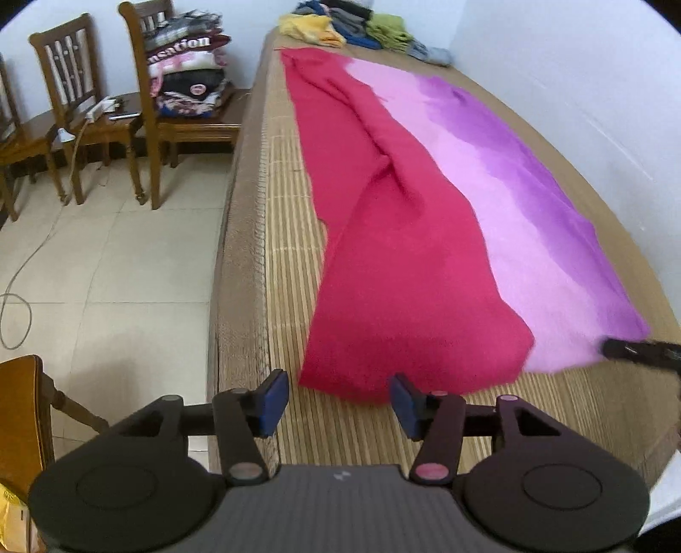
Depth-wise, point (141, 431) or point (98, 196): which comes first? Return JSON.
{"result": "point (141, 431)"}
distance from point (487, 89) to point (220, 145)? In inches, please. Return JSON.
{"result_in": 54.6}
What's the as-the-crow-flies distance from point (369, 232) to point (141, 431)? In inches, please. Return JSON.
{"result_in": 8.7}
Find the depth of point (534, 85). In inches, please. Return JSON.
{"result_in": 30.1}
Tell which is farther away: point (487, 89) or point (274, 278). Return JSON.
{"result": "point (487, 89)"}
Tell me the distance between the camera and point (369, 232). In inches, please. Return JSON.
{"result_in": 10.1}
